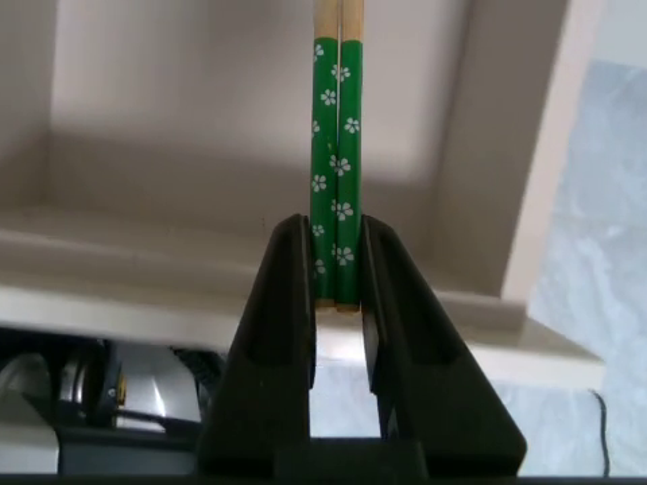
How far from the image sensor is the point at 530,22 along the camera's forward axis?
0.273 metres

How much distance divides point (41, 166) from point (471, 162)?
33.7 cm

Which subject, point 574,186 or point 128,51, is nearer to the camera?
point 128,51

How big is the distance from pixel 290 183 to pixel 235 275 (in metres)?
0.159

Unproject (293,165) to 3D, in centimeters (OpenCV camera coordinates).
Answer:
(-2.7, -6.8, 38.3)

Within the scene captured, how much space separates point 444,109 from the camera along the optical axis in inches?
15.08

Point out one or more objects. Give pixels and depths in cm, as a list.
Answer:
- chopsticks [337,148]: 13.5 cm
- empty drawer [140,160]: 36.7 cm

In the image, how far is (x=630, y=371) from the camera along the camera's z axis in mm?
925

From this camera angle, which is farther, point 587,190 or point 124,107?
point 587,190

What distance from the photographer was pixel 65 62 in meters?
0.339

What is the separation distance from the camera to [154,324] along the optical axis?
211mm

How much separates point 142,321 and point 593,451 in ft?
3.534

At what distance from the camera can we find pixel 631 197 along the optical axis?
0.800 meters

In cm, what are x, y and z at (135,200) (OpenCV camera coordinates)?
(-16.3, -3.7, 37.0)

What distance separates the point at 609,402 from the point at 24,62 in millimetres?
1127

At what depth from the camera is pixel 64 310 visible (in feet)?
0.677

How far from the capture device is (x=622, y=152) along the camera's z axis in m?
0.774

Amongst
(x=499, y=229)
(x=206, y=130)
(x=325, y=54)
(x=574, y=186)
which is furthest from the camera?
(x=574, y=186)
